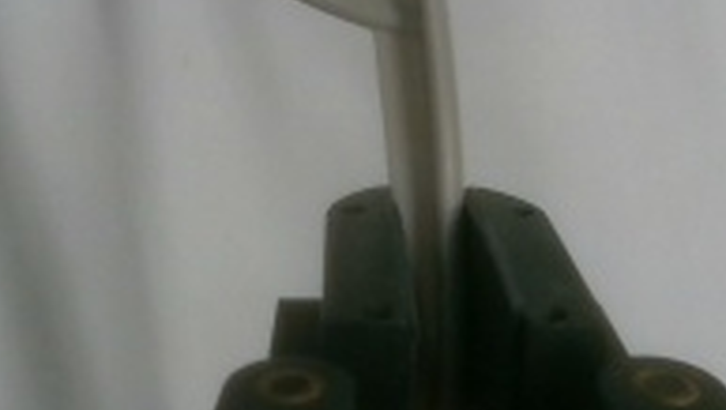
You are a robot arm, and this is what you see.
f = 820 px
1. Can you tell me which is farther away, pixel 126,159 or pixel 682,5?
Pixel 682,5
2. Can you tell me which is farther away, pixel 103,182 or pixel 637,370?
Pixel 103,182
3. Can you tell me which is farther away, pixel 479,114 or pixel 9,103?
Pixel 479,114
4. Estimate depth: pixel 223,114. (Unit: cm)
18.5 centimetres
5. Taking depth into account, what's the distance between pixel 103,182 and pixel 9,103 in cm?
2.5 centimetres
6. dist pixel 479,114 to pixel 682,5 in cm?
8.5 centimetres
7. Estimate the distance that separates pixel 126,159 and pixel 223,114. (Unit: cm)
2.4 centimetres
